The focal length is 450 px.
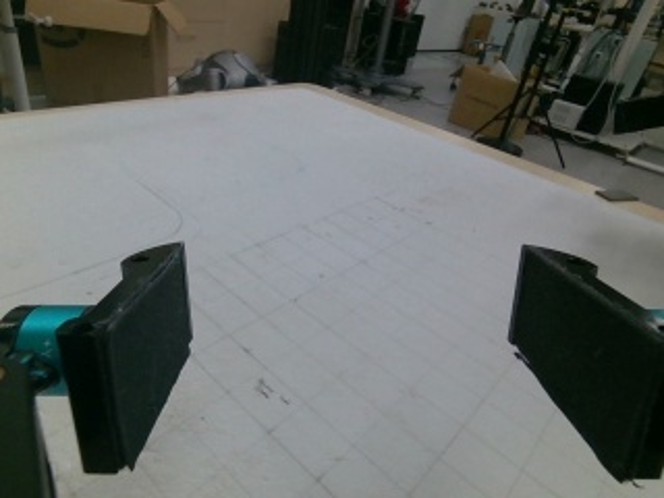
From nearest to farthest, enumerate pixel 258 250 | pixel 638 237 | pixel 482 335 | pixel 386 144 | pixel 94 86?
1. pixel 482 335
2. pixel 258 250
3. pixel 638 237
4. pixel 386 144
5. pixel 94 86

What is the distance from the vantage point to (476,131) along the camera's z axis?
2.732 metres

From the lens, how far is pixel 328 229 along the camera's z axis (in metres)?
0.292

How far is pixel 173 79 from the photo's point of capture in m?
2.509

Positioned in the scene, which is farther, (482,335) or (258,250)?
(258,250)

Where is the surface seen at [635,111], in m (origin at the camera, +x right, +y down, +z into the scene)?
(0.222, -0.101, 0.340)

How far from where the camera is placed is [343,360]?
0.646 ft

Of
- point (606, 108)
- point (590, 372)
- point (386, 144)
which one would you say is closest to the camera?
point (590, 372)

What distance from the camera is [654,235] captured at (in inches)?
14.77

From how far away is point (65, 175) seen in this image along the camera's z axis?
29.2cm

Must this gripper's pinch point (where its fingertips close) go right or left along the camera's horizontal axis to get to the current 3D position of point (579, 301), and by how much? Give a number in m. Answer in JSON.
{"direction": "right", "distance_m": 0.041}

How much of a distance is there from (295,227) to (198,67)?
2423 millimetres

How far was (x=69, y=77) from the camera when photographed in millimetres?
2039

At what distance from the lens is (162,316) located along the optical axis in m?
0.083

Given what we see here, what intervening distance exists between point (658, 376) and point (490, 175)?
0.389m

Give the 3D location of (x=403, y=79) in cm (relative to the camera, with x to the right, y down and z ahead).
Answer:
(57.1, -136.4, 366.0)

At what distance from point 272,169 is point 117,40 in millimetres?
2043

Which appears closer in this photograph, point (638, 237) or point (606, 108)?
point (638, 237)

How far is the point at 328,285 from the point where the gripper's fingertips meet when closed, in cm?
12.8

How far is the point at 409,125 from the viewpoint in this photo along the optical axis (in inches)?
22.11

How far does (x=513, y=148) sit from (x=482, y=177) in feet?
7.767

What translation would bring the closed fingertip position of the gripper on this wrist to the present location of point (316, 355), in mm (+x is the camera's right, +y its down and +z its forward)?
(-10, 39, 82)

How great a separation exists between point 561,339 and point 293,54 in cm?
286.4

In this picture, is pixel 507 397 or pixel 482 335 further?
pixel 482 335

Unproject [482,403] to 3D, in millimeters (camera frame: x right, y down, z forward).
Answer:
(62, 64, 190)

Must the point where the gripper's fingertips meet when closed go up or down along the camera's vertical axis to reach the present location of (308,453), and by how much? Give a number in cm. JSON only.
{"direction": "down", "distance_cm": 6.4}

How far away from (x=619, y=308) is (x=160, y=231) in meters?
0.234
